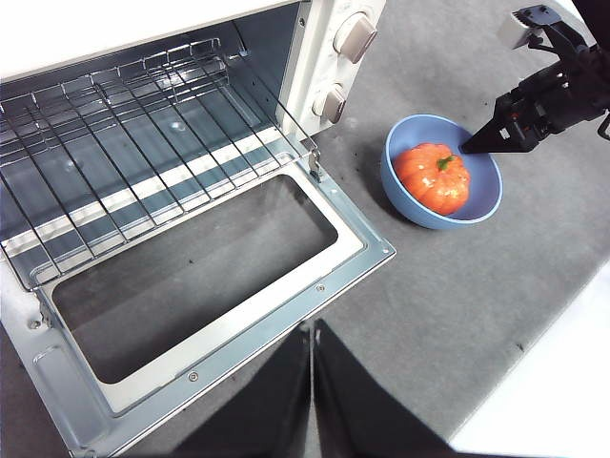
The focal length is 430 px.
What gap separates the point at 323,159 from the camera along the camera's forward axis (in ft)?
1.62

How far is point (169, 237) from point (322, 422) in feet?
1.11

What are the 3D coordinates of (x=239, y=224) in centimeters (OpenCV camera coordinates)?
(-7.1, -0.5, 42.5)

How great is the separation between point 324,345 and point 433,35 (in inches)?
26.50

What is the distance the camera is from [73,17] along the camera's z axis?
229 millimetres

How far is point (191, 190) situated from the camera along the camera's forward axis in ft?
1.30

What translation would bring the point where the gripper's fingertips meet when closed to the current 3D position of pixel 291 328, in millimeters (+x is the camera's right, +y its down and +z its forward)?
(-18, 50, 222)

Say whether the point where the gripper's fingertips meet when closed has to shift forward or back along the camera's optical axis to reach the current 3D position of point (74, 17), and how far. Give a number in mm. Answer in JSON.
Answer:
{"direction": "forward", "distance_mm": 106}

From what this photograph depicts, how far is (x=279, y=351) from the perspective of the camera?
0.10m

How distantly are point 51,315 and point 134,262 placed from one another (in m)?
0.08

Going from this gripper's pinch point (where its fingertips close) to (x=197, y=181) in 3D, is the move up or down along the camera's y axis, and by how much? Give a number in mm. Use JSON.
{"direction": "up", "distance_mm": 73}

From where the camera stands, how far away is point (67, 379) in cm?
28.9

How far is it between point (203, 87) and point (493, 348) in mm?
403

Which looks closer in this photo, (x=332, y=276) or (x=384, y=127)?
(x=332, y=276)

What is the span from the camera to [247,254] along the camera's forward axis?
41.0 centimetres

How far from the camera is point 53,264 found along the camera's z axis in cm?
30.1

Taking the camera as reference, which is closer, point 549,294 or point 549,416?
point 549,416

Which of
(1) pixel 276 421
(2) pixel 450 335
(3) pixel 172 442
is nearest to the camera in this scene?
(1) pixel 276 421

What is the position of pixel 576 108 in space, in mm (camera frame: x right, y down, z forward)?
(237, -109, 390)

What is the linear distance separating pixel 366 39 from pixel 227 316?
0.820 feet

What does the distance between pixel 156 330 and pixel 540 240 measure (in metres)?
0.43

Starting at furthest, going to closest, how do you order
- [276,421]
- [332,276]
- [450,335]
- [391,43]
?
[391,43] → [450,335] → [332,276] → [276,421]

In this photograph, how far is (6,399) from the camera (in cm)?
31.1

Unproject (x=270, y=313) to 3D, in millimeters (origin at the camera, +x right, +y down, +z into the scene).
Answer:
(-34, 68, 348)

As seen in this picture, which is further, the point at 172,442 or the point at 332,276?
the point at 332,276

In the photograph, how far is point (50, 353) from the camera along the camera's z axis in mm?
295

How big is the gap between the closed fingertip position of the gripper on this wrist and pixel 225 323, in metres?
0.23
